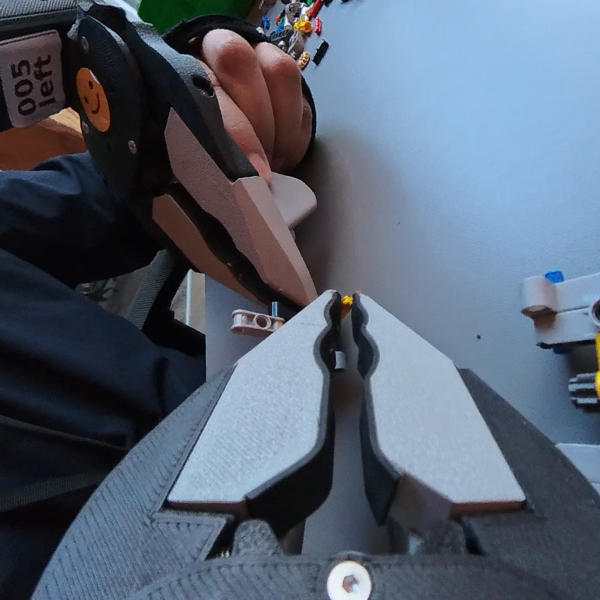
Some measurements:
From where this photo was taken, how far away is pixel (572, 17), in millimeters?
129 millimeters
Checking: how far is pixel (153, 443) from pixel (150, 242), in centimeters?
41.9 centimeters
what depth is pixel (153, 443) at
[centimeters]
7.6 centimeters
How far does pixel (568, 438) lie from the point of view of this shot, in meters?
0.088 meters
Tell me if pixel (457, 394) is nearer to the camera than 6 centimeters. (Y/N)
N
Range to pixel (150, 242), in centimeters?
46.2 centimeters
